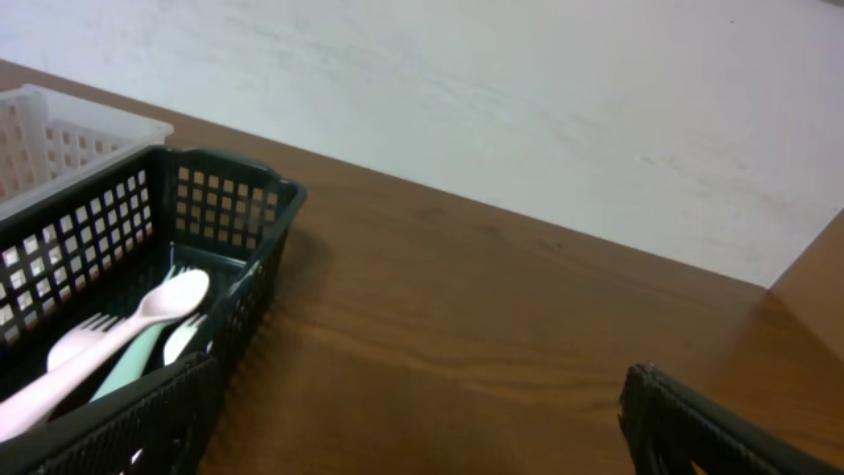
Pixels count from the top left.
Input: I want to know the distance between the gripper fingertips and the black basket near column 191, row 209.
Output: About 31.5 cm
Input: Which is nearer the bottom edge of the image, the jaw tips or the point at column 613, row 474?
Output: The point at column 613, row 474
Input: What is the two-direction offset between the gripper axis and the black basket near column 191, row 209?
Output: 18.5 cm to the left / 5.3 cm down
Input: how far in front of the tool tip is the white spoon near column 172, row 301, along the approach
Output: About 17.0 cm
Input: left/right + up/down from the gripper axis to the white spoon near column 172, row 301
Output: 16.7 cm to the left / 8.9 cm down
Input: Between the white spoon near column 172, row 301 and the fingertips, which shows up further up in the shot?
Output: The white spoon near column 172, row 301
